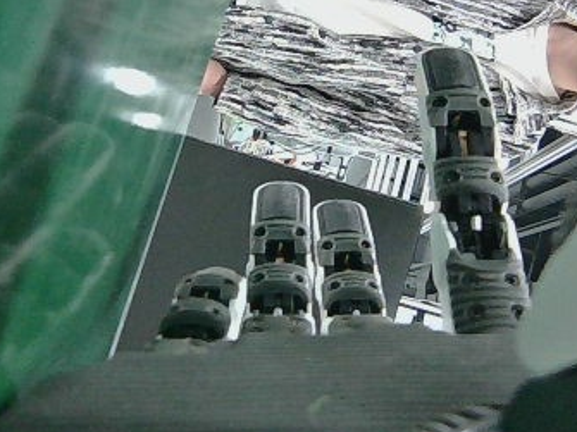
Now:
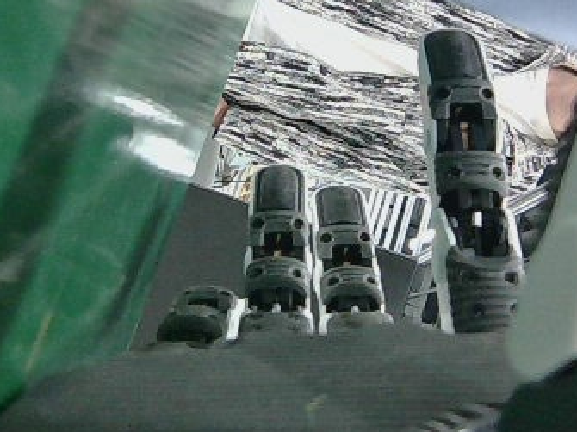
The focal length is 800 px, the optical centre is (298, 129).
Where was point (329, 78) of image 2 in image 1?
[328, 41]
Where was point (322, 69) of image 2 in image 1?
[321, 32]
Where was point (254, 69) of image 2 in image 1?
[252, 34]
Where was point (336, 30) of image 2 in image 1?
out of view
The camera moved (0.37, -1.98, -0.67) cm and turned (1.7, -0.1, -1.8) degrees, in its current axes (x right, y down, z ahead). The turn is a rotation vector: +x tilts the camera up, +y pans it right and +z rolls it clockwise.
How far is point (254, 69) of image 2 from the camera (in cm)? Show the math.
In image 1: (252, 34)
Lens distortion: small
With the camera's turn undone = (252, 34) rotated by (-1.7, 0.1, 1.8) degrees = (256, 57)
Disparity in y = 57 - 69 = -12 px
Pixels from centre = 57 - 129 = -72 px
Depth = (focal length · move down - pixels from centre · move ahead) / disparity = (800 · (-1.98) - (-72) · (-0.67)) / (-12) = (-1584 - 48.24) / (-12) = -1632.24 / (-12) = 136.0 cm
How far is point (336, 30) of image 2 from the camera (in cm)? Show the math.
In image 1: out of view, so can't triangulate
Estimated depth ≈ 140.7 cm
